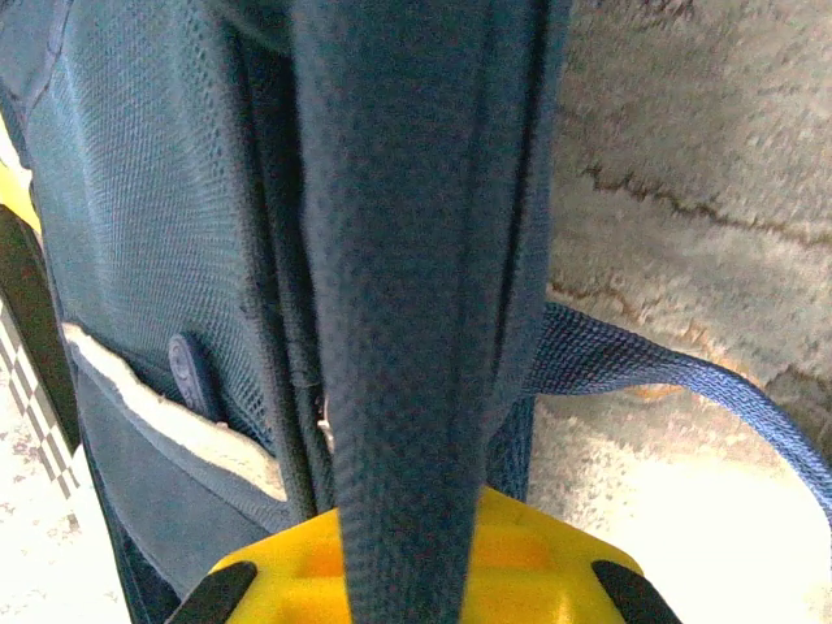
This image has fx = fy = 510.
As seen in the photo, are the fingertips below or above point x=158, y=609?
above

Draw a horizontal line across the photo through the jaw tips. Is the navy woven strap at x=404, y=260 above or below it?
above

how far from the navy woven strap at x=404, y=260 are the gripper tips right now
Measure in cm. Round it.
about 5 cm

